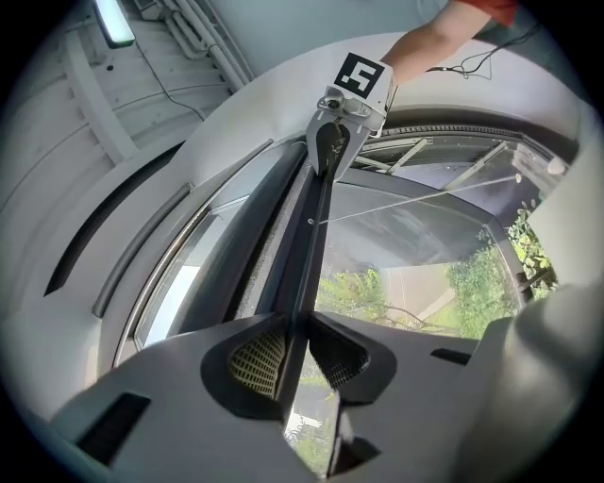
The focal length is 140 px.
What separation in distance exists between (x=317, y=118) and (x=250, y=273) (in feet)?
0.815

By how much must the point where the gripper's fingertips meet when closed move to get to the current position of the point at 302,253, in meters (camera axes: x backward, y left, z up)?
(-0.025, 0.006, 0.043)

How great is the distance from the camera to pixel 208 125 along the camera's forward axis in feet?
1.305

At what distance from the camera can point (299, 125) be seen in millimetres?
378

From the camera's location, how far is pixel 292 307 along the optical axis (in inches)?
4.42

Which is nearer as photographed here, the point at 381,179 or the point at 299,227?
the point at 299,227

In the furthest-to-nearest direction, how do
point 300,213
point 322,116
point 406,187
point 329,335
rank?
1. point 406,187
2. point 322,116
3. point 300,213
4. point 329,335

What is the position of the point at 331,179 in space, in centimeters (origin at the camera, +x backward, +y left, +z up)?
(-22.0, -5.2, 10.3)

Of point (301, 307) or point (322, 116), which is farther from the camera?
point (322, 116)

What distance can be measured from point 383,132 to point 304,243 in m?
0.388

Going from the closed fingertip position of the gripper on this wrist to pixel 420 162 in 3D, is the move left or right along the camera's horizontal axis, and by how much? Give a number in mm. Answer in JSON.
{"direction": "right", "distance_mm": 368}

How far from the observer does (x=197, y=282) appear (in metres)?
0.123

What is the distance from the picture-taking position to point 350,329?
0.069 meters

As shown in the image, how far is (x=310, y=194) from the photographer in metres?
0.173

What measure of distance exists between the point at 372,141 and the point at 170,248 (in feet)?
1.607

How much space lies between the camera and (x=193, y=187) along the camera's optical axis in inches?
25.44

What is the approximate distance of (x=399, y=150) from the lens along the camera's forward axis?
32.1cm

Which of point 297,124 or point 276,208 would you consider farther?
point 297,124

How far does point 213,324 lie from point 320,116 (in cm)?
30.8

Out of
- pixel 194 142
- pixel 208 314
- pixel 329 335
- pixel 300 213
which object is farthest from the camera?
pixel 194 142

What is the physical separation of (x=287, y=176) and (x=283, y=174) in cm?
1.1

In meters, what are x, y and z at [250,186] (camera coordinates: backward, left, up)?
(-0.577, 0.215, 0.242)

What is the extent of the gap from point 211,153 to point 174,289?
643 mm

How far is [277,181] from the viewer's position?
9.31 inches

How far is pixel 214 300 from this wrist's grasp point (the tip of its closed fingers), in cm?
8.5

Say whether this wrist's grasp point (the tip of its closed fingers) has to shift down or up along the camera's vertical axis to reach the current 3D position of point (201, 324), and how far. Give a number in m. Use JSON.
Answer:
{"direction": "down", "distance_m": 0.025}

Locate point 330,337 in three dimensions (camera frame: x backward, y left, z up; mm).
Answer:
(-76, -19, -58)
